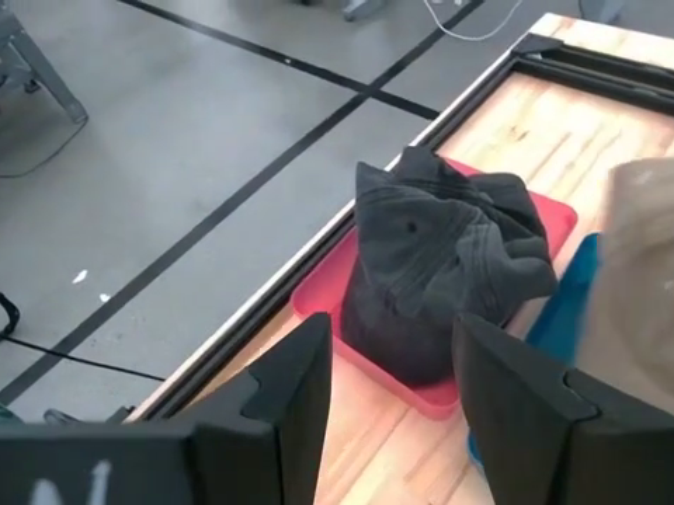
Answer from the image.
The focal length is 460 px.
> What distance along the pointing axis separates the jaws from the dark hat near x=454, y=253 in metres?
0.275 m
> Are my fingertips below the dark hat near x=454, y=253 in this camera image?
yes
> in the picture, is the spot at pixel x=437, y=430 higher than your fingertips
no
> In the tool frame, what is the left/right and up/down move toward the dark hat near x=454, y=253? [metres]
right by 0.076 m, down by 0.076 m
